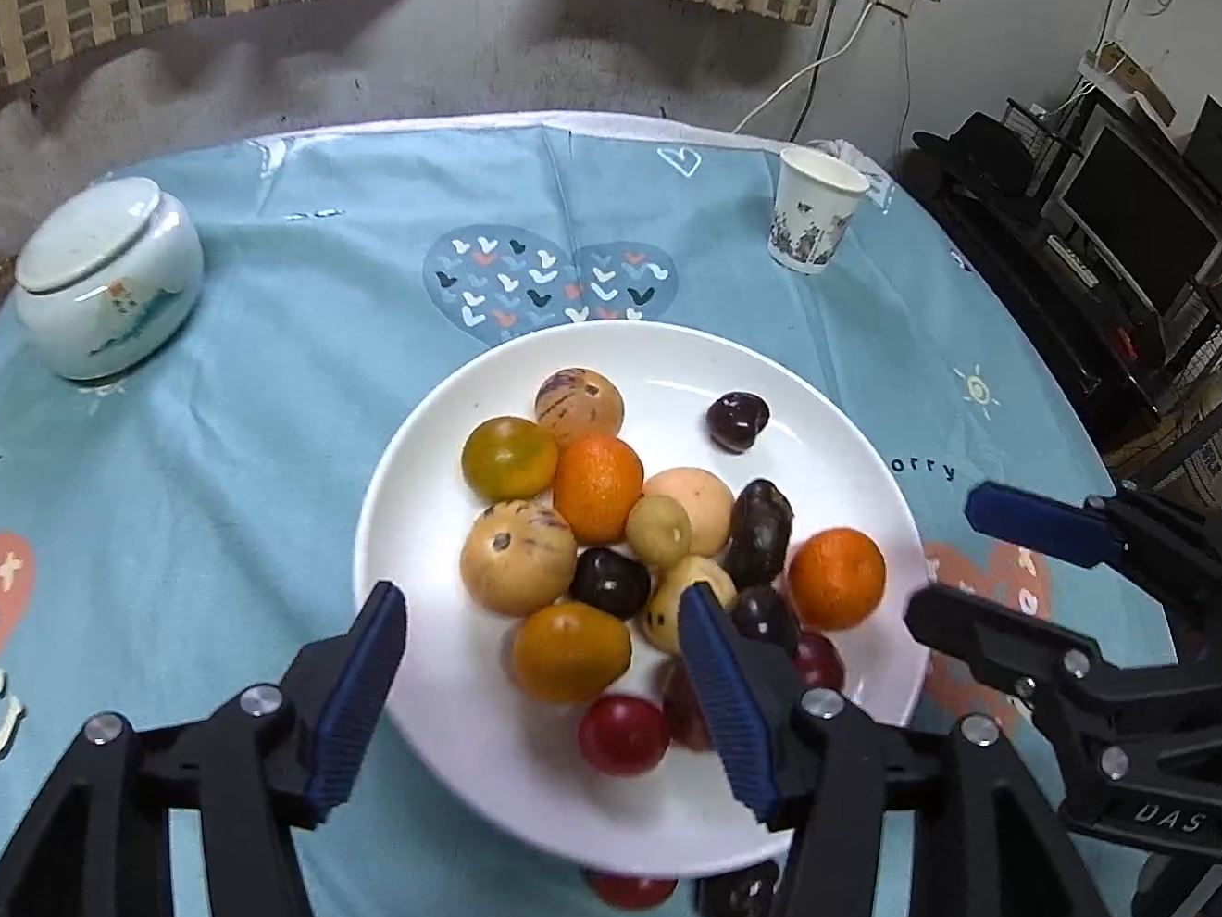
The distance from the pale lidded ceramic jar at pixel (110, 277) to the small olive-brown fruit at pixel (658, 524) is 30.6 centimeters.
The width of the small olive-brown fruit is 2.8 centimeters.
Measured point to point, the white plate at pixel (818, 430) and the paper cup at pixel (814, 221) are 18.2 centimeters apart.
